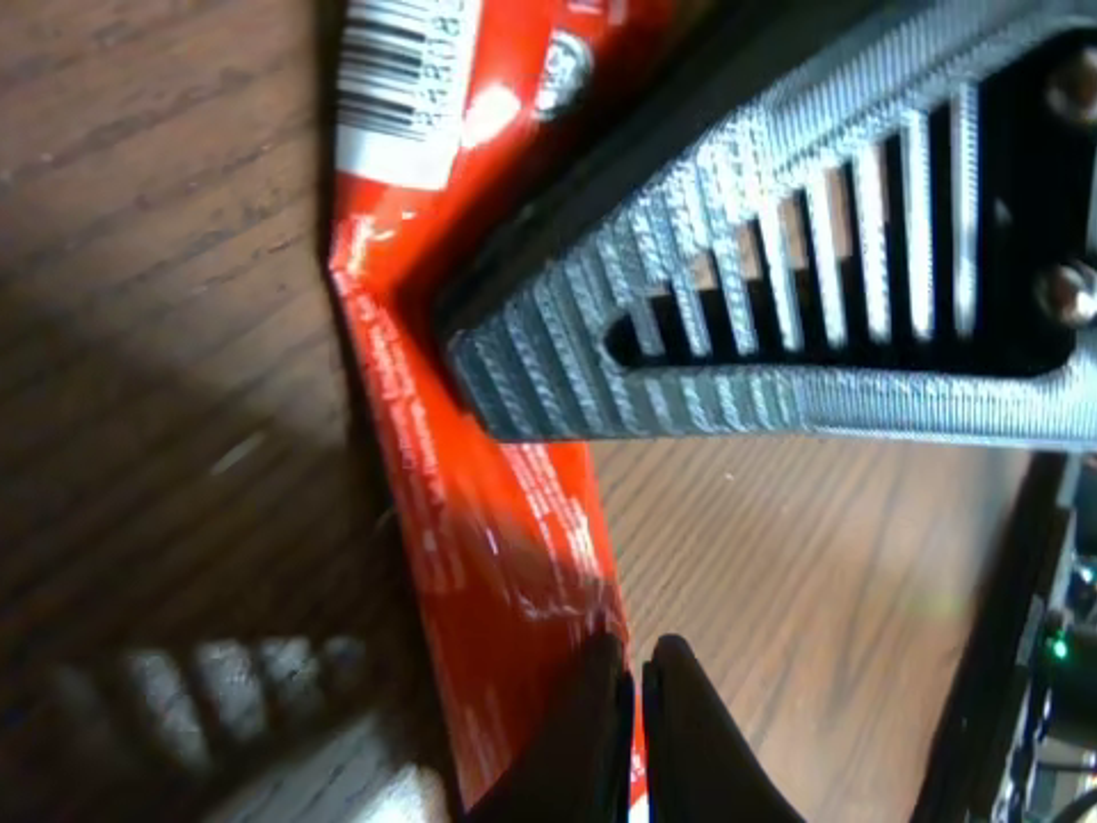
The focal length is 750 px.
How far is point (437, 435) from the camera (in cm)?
8.0
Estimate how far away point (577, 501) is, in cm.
9.7
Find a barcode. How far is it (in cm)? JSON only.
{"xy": [410, 35], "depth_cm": 6.5}
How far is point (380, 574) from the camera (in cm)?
8.0
